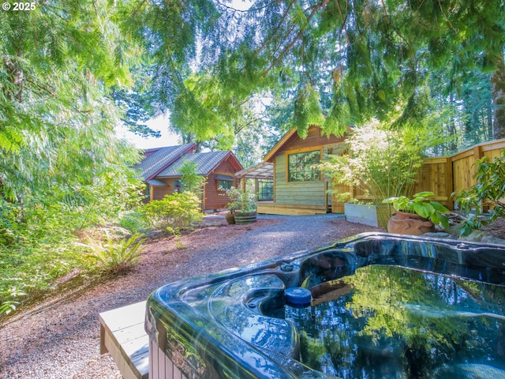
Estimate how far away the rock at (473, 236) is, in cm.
315.0
